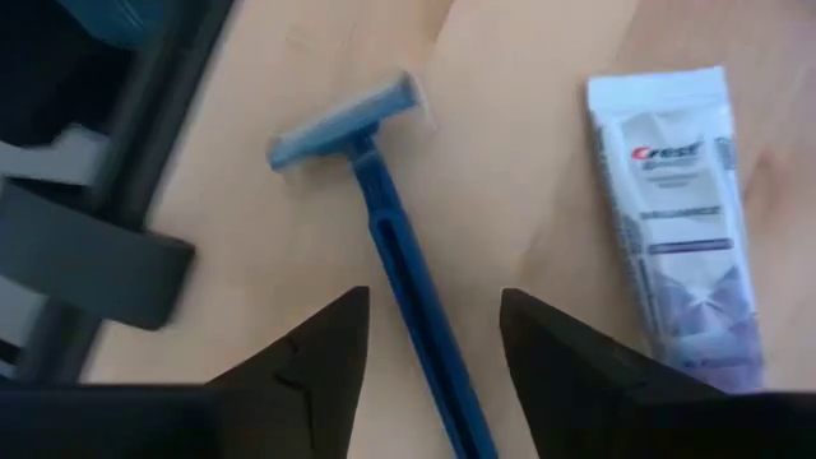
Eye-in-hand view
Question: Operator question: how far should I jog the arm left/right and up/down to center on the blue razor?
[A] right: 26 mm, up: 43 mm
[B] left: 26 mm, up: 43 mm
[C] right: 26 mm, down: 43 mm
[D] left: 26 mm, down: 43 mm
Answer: B

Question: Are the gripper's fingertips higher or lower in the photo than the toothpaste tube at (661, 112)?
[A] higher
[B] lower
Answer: B

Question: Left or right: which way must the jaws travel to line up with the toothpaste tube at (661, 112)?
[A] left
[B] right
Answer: B

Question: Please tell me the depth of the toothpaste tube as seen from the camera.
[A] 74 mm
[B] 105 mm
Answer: B

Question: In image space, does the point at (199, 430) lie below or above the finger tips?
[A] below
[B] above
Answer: A

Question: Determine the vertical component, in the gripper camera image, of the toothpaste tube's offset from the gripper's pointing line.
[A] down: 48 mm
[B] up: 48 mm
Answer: B

